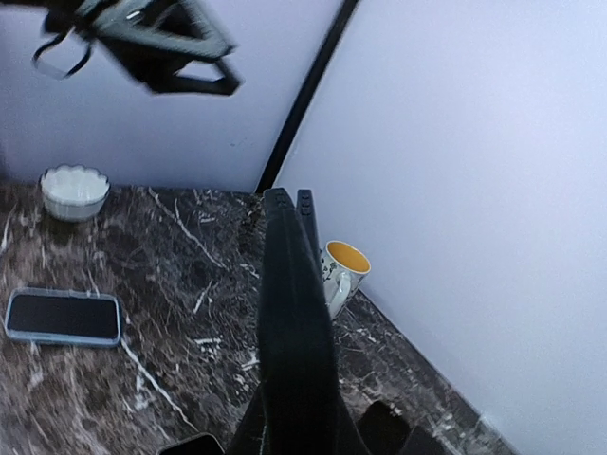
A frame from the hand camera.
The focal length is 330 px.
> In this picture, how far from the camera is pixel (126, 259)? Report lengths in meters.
0.475 meters
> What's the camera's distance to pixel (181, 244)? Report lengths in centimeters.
57.5 centimeters
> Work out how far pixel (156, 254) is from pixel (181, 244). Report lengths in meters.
0.066 meters
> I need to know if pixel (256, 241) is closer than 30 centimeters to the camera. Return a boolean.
False
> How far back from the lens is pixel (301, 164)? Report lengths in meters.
0.878 meters
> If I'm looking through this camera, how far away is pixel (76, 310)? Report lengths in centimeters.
33.8 centimeters
